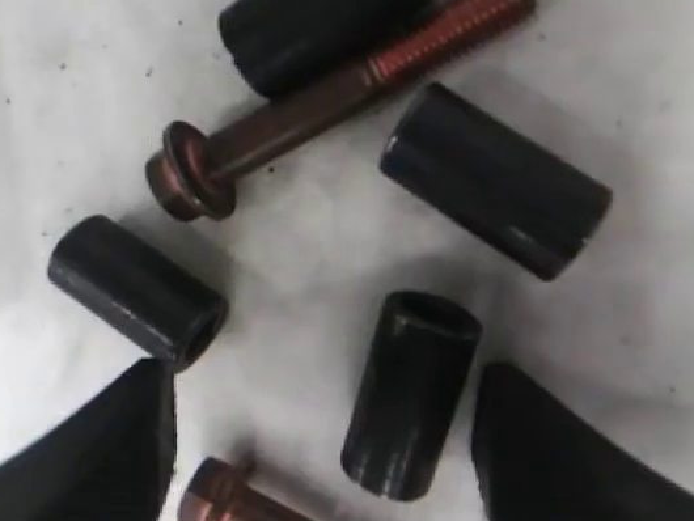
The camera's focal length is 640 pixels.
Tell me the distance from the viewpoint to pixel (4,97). 15.3 cm from the camera.
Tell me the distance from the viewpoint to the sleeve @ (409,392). 11.5 cm from the camera.
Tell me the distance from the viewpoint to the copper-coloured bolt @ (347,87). 11.2 cm from the camera.
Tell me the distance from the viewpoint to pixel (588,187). 10.4 cm from the camera.
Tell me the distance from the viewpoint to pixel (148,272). 13.1 cm from the camera.
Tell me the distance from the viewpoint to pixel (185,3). 13.3 cm from the camera.
